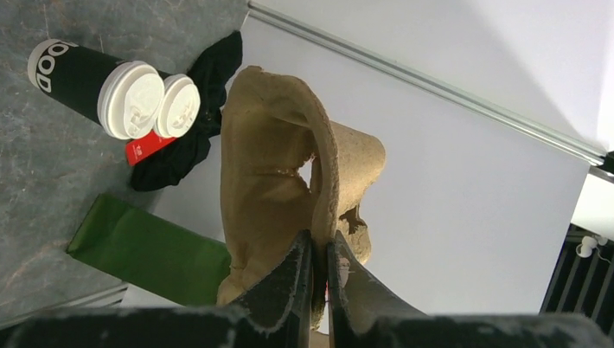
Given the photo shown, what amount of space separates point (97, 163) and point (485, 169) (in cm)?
82.9

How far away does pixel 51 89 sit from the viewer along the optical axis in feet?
1.360

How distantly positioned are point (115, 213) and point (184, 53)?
1.025 ft

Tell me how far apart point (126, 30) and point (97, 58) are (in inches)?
5.84

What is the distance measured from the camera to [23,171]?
464mm

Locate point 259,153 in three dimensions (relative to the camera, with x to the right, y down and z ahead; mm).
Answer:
(-22, -9, 175)

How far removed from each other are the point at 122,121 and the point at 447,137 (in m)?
0.747

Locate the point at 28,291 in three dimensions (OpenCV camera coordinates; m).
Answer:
(-0.410, 0.173, 0.559)

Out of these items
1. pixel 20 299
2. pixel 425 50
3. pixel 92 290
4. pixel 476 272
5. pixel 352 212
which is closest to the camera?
pixel 352 212

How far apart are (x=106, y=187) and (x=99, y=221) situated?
0.197ft

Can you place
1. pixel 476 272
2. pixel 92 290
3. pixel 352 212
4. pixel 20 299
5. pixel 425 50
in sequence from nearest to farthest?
pixel 352 212 → pixel 20 299 → pixel 92 290 → pixel 425 50 → pixel 476 272

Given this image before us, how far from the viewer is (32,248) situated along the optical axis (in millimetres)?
531

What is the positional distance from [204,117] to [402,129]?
46.8 centimetres

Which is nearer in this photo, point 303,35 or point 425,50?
point 425,50

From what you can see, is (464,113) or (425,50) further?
(464,113)

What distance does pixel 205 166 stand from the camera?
91.9 centimetres

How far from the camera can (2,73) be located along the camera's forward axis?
389mm

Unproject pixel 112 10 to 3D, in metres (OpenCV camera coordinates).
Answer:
(-0.249, -0.209, 0.496)

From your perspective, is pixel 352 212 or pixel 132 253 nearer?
pixel 352 212

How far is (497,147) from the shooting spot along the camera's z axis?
910mm

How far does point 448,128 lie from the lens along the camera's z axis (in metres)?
0.918

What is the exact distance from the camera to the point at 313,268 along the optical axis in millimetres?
98

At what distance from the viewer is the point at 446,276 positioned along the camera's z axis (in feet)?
2.898
